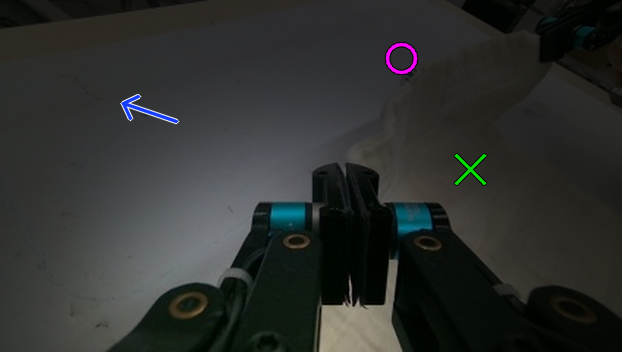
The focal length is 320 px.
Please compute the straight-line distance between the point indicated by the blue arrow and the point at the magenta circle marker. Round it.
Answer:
about 30 cm
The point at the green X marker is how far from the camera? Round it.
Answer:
about 28 cm
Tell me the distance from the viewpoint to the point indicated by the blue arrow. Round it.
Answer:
about 23 cm
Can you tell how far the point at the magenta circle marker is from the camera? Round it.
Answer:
about 39 cm
